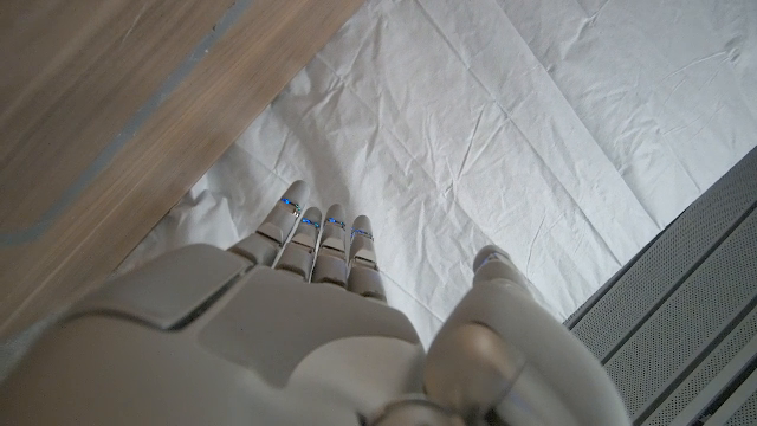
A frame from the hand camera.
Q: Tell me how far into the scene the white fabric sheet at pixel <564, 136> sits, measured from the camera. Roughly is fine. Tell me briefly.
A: The white fabric sheet at pixel <564, 136> sits 0.57 m from the camera.
